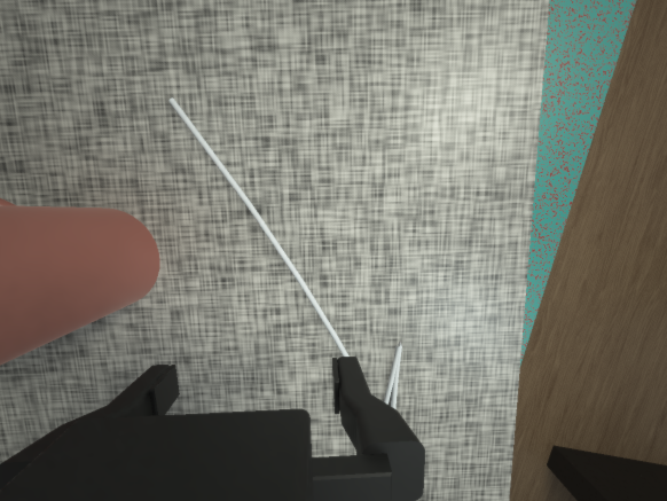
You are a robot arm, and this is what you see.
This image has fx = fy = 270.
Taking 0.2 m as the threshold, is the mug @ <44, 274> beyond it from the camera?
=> no
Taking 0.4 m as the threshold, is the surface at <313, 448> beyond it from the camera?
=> no
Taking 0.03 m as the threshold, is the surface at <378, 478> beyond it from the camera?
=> yes
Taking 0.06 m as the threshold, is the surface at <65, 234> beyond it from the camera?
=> yes
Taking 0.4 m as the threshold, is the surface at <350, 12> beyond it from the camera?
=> no
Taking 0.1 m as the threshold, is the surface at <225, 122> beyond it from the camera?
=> yes
